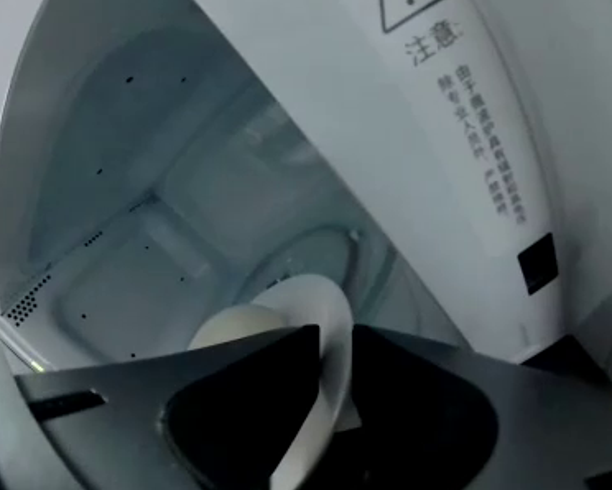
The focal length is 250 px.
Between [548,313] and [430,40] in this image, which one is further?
[548,313]

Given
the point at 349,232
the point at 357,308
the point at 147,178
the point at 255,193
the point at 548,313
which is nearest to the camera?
the point at 548,313

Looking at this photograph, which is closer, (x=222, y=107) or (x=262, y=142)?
(x=222, y=107)

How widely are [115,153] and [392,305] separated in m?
0.256

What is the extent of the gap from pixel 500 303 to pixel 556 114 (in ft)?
0.187

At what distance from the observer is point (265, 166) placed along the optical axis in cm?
32.1

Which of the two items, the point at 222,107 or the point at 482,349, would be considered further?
the point at 222,107

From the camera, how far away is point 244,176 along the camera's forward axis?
12.99 inches

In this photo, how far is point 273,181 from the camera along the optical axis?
0.332 meters

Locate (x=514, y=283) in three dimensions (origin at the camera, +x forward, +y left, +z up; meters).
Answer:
(0.059, -0.060, -0.014)

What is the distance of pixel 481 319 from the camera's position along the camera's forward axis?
6.8cm

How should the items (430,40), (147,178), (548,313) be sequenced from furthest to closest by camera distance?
(147,178), (548,313), (430,40)

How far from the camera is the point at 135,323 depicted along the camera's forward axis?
0.834ft

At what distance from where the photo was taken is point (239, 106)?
268mm

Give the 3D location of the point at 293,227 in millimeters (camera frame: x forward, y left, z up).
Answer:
(316, 16, 22)

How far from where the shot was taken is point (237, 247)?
0.388 metres

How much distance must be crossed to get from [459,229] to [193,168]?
1.137 ft

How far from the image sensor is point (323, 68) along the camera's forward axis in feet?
0.114

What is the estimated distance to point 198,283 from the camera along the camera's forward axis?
35.1 cm

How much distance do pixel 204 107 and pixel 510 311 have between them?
294 millimetres

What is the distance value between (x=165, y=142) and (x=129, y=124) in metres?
0.074

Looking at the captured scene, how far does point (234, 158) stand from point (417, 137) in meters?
0.313

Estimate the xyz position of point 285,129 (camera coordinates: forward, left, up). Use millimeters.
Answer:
(287, 28, 143)
